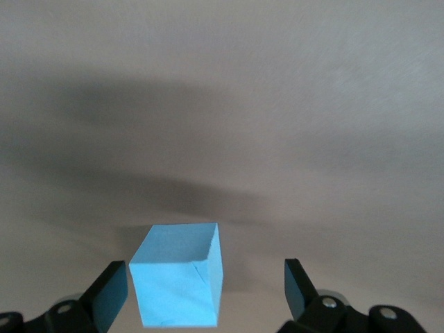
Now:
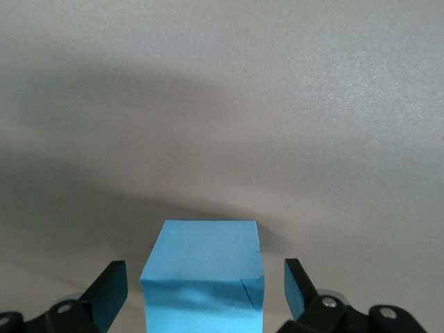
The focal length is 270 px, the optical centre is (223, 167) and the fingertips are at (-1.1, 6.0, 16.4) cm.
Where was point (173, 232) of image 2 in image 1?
[156, 233]
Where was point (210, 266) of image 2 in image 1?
[175, 255]
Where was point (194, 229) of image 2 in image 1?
[171, 231]
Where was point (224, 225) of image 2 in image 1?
[193, 226]
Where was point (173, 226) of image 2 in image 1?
[157, 229]
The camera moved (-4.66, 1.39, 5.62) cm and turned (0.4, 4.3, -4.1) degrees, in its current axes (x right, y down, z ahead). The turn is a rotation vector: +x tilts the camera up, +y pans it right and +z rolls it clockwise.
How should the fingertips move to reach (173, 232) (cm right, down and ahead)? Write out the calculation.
In image 1: (156, 233)
Lens distortion: small
Corrected for the turn = (156, 233) rotated by (-0.4, -4.3, 4.1) degrees = (129, 231)
Parallax in x = 129 - 173 = -44 px
Pixels from centre = 129 - 223 = -94 px
Depth = (focal length × move right - pixels from centre × move ahead) / parallax = (270 × (-4.66) - (-94) × 5.62) / (-44) = (-1258.2 - (-528.28)) / (-44) = -729.92 / (-44) = 16.6 cm
Right of the camera = (x - centre x) × depth / focal length = (173 - 223) × 16.6 / 270 = -3.1 cm
Down from the camera = (y - centre y) × depth / focal length = (232 - 167) × 16.6 / 270 = 4.0 cm
Offset = (right, down, depth) - fingertips = (-3.1, 4.0, 16.6) - (-1.1, 6.0, 16.4) = (-2.0, -2.0, 0.2) cm
Between the fingers? no
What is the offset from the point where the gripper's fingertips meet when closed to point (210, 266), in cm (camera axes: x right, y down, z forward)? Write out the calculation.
In image 1: (175, 255)
Lens distortion: small
Corrected for the turn = (175, 255) rotated by (-0.4, -4.3, 4.1) degrees = (147, 254)
Parallax in x = 147 - 210 = -63 px
Pixels from centre = 147 - 223 = -76 px
Depth = (focal length × move right - pixels from centre × move ahead) / parallax = (270 × (-4.66) - (-76) × 5.62) / (-63) = (-1258.2 - (-427.12)) / (-63) = -831.08 / (-63) = 13.2 cm
Right of the camera = (x - centre x) × depth / focal length = (210 - 223) × 13.2 / 270 = -0.6 cm
Down from the camera = (y - centre y) × depth / focal length = (266 - 167) × 13.2 / 270 = 4.8 cm
Offset = (right, down, depth) - fingertips = (-0.6, 4.8, 13.2) - (-1.1, 6.0, 16.4) = (0.5, -1.2, -3.2) cm
Between the fingers? maybe
